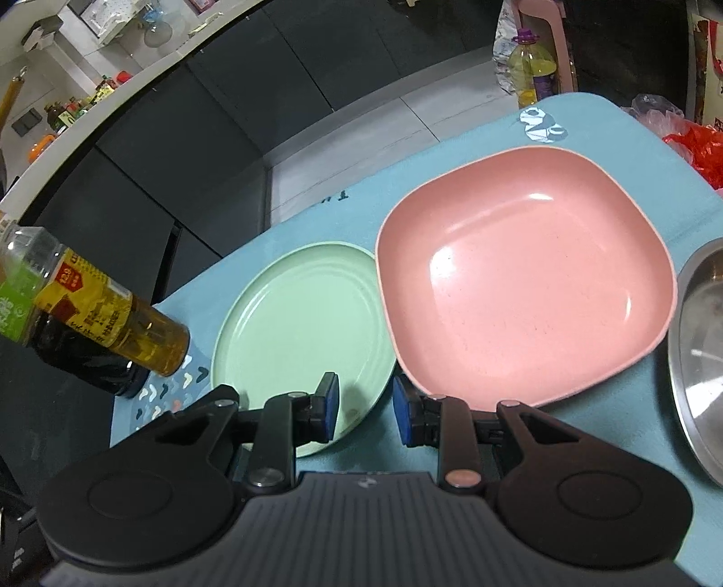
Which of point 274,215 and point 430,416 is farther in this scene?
point 274,215

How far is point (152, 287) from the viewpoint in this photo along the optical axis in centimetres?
57.8

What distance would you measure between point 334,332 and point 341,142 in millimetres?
1348

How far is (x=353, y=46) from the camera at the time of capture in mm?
1087

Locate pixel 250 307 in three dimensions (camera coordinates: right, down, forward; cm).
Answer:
(-8.5, 0.5, 24.2)

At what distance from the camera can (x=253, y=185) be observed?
1.22 meters

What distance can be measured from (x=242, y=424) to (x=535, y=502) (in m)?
0.08

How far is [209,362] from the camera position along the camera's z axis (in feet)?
0.81

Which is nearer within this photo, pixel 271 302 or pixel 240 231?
pixel 271 302

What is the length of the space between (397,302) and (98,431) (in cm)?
48.0

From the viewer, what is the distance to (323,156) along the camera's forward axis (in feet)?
4.43

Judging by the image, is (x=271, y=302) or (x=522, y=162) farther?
(x=271, y=302)

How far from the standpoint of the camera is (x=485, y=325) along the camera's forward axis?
0.16 meters

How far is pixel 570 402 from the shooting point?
0.13 metres

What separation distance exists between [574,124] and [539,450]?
0.828 feet

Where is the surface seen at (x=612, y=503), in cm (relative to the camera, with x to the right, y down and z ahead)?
(4.4, 3.6, 3.9)

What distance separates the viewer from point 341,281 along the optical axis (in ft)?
0.70

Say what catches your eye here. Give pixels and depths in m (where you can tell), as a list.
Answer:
- green plate (303, 325): 0.215 m
- pink dish (524, 289): 0.161 m
- steel bowl (701, 361)
